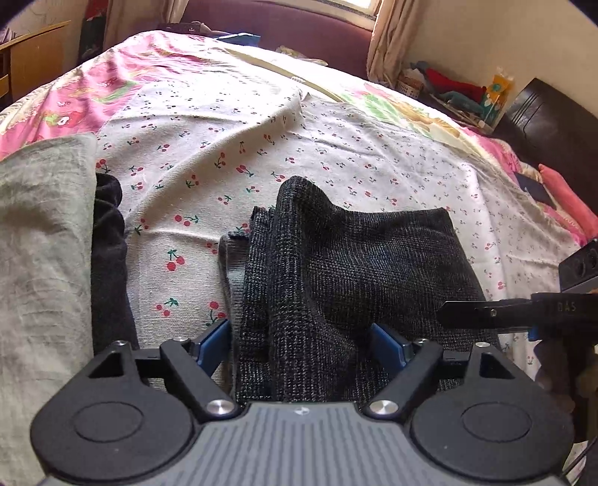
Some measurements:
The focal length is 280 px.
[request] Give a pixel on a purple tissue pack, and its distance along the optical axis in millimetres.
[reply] no purple tissue pack in view
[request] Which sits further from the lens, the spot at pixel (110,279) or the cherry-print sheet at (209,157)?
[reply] cherry-print sheet at (209,157)
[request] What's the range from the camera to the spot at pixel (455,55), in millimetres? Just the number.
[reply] 1571
